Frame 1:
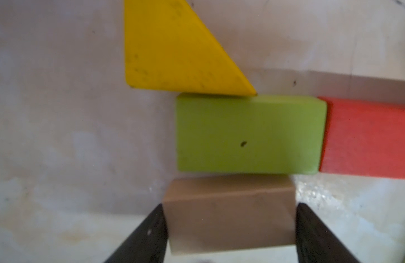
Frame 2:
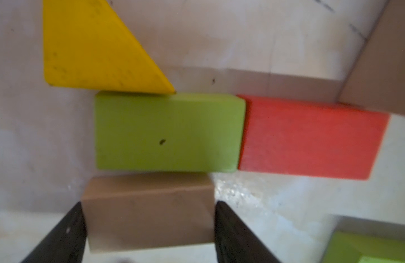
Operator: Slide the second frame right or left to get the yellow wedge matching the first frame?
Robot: Right.
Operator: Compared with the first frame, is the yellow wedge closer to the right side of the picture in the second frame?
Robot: No.
